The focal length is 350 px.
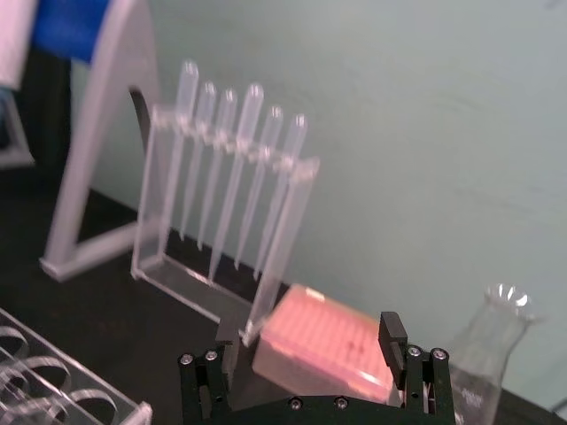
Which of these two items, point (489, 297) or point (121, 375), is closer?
point (489, 297)

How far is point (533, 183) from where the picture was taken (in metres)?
0.56

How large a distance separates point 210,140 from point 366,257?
1.644 ft

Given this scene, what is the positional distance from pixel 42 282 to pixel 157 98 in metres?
0.22

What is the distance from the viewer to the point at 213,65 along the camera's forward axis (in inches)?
28.28

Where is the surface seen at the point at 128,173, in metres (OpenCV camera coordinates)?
(-0.392, -0.102, 0.879)

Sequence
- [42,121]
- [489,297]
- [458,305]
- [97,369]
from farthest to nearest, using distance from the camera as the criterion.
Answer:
[42,121]
[458,305]
[97,369]
[489,297]

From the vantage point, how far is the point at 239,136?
0.30 metres

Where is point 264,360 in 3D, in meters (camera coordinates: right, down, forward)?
(-0.016, 0.129, 0.304)

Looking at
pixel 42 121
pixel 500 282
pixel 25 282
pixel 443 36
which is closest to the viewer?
pixel 25 282

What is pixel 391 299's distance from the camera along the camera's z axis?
72.8cm

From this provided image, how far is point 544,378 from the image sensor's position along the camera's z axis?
0.65 metres

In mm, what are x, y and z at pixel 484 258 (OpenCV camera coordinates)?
(367, 82, 632)

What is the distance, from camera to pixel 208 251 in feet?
1.55

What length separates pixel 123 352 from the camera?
0.30m

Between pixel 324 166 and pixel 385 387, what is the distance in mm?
483

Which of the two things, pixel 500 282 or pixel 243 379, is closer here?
pixel 243 379

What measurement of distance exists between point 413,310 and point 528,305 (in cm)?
49.3

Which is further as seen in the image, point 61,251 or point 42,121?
point 42,121

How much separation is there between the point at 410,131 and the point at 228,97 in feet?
1.37

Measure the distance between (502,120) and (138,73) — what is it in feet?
1.76

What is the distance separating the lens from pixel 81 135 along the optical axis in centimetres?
32.6

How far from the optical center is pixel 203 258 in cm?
45.2
